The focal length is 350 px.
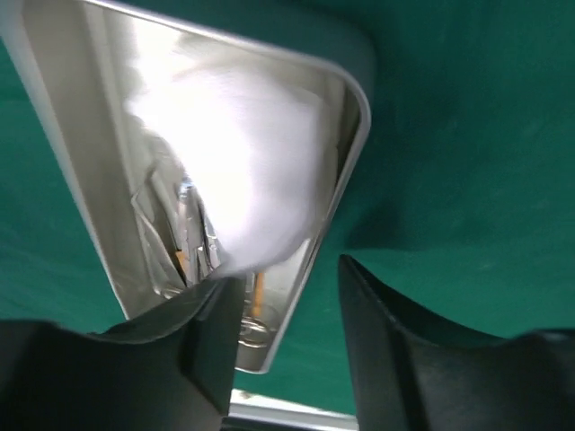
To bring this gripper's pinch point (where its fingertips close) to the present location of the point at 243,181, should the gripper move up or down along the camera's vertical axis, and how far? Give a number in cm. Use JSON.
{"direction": "up", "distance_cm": 2.9}

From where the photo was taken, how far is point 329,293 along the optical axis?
7.32 inches

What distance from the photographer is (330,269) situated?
17.1 cm

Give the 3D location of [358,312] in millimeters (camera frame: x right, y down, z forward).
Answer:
(19, 27, 106)

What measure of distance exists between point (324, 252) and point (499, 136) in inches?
3.34

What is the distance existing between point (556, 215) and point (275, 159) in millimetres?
98

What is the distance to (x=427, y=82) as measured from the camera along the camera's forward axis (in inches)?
3.84

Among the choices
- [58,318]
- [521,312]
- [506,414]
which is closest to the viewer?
[506,414]

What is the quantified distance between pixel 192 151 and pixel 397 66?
62mm

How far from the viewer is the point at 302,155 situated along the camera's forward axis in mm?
97

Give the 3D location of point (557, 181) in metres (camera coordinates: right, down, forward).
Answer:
(0.083, -0.012, 0.110)

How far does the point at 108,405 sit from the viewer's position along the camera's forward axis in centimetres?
4.8

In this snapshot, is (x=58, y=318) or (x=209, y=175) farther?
(x=58, y=318)

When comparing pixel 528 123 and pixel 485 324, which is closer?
pixel 528 123

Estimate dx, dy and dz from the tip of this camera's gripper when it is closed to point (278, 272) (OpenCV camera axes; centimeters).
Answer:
(-0.6, 0.5, 0.9)

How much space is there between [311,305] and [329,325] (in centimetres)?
2.2

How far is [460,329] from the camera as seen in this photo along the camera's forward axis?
7.2 centimetres

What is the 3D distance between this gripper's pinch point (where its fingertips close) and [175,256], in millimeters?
60

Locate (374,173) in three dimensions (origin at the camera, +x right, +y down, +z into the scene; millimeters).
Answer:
(28, -17, 124)

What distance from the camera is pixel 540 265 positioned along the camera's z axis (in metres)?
0.137

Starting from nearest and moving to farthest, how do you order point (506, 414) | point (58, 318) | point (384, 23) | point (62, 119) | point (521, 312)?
point (506, 414) < point (384, 23) < point (62, 119) < point (521, 312) < point (58, 318)

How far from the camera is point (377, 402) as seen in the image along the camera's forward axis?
0.273 feet

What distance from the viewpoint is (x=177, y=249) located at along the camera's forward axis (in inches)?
6.50

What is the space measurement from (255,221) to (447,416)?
0.075m

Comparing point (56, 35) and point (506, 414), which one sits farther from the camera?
point (56, 35)

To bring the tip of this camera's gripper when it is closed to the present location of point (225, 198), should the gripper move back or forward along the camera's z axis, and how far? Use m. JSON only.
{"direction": "back", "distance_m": 0.040}

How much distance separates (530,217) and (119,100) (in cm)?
14.7
